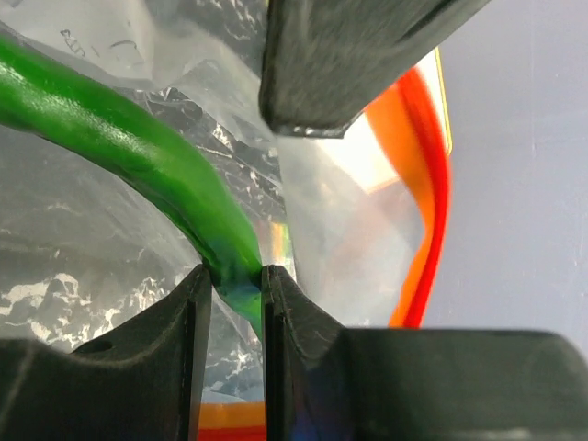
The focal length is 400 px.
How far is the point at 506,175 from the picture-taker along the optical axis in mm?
595

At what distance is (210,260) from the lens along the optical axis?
127 millimetres

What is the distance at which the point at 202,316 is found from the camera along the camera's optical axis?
0.404 ft

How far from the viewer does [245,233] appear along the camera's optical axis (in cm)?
12.6

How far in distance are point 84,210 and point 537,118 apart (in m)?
0.588

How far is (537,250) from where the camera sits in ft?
1.859

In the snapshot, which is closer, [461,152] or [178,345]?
[178,345]

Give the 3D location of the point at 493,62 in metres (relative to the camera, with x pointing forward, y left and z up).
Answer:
(0.615, -0.293, 0.233)

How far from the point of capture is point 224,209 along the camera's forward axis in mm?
115

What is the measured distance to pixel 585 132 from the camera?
0.548 meters

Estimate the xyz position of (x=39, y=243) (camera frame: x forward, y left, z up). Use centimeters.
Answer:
(26.8, 18.2, -1.6)

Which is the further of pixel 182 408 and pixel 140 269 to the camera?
pixel 140 269

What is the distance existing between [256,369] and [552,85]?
0.543 m

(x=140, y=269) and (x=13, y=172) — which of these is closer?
(x=13, y=172)

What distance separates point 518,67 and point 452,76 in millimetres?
89

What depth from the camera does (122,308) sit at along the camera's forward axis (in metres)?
0.320

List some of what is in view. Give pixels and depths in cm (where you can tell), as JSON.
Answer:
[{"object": "clear floppy plastic bag", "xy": [6, 239]}, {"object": "glossy green plastic pepper", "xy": [98, 130], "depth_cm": 8.4}, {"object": "orange-red zipper strip", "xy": [436, 184]}]

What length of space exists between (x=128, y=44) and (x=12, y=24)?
8.8cm
